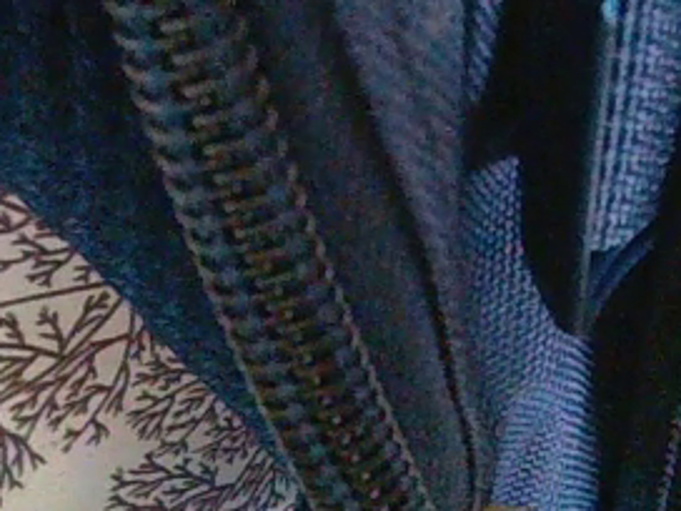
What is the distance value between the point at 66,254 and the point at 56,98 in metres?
0.030

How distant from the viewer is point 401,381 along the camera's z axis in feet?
0.210

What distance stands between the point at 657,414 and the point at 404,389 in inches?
1.21

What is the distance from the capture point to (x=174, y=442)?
0.105m

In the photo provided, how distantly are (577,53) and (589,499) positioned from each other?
0.050m

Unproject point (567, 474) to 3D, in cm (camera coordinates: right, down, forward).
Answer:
(2.2, 2.1, 9.3)

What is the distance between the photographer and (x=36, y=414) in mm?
93

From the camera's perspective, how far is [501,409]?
85 mm

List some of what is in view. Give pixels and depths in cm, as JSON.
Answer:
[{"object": "dark zipper", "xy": [206, 179], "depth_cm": 5.1}]

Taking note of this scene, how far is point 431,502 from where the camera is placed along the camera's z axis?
0.223ft

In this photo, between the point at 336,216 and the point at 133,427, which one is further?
the point at 133,427

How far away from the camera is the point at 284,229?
0.053m

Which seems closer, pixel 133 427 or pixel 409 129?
pixel 409 129

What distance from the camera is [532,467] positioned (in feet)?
0.298

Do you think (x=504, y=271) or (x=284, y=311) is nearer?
(x=284, y=311)

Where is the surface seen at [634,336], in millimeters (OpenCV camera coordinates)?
(25, 7, 83)

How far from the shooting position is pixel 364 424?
61 mm
